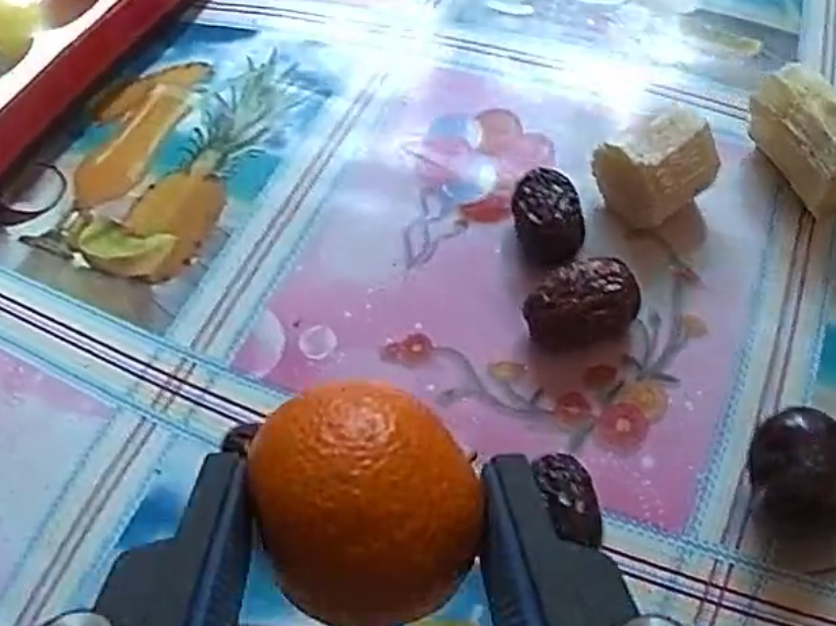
Suppose someone mistakenly exchanged the positions of the small green fruit at <11, 25> and the orange at <365, 495>. Would the orange at <365, 495> end up on the right or left of the small green fruit at <11, 25> from this camera's view?
(A) left
(B) right
(A) left
To get the small green fruit at <11, 25> out of the picture by the shortest sideways route, do I slide it left or right?
(A) left
(B) right
(A) left
Suppose a depth sensor read the orange at <365, 495> as exactly as far away as the small green fruit at <11, 25>, and the reading for the small green fruit at <11, 25> was accurate. Was the reading for the orange at <365, 495> too low or too high?
(A) too low
(B) too high
(B) too high
Suppose a lens blur is added that grows stronger with distance from the camera. Which of the orange at <365, 495> or the small green fruit at <11, 25> would be more blurred?
(A) the small green fruit
(B) the orange
(A) the small green fruit
In OpenGL-style texture coordinates with v = 0 at the bottom of the image, which has the smaller v, the small green fruit at <11, 25> or the orange at <365, 495>?
(A) the small green fruit
(B) the orange
(B) the orange
